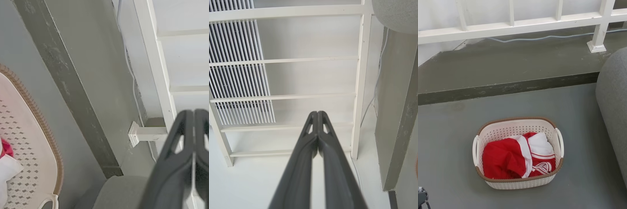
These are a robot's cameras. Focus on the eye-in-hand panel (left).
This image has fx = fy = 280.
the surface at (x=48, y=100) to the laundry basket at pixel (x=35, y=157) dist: 21 centimeters.
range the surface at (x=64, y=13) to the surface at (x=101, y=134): 36 centimeters.
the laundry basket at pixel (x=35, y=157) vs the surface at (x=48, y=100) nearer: The laundry basket at pixel (x=35, y=157).
